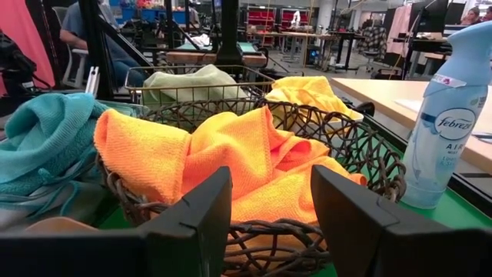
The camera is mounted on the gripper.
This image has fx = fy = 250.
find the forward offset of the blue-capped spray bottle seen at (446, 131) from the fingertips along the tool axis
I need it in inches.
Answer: 7.8 inches
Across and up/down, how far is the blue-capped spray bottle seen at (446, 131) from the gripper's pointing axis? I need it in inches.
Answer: 9.5 inches right, then 1.8 inches down
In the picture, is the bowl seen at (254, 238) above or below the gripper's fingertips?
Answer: below
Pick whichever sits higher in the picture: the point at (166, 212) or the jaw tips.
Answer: the jaw tips
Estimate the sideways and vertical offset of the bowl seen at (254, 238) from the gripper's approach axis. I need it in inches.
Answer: 0.2 inches left, then 2.6 inches down
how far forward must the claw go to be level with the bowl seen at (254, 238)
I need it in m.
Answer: 0.036 metres
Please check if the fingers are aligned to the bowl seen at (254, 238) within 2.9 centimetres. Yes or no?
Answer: no
